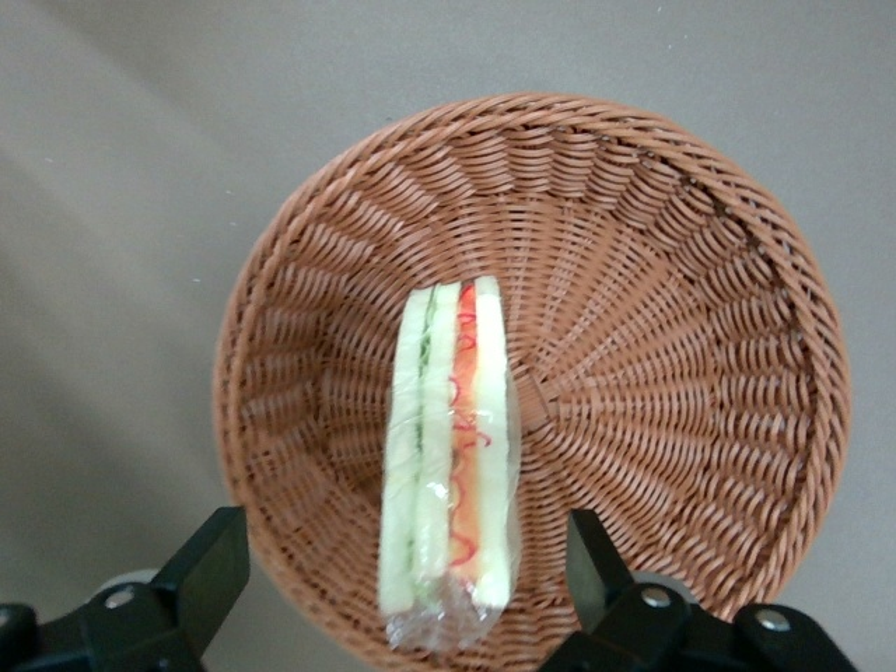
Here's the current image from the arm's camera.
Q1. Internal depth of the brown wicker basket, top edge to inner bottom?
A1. 1.7 in.

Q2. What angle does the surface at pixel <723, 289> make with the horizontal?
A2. 65 degrees.

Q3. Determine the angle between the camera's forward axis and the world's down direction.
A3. 8 degrees.

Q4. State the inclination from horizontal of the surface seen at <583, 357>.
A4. 5 degrees.

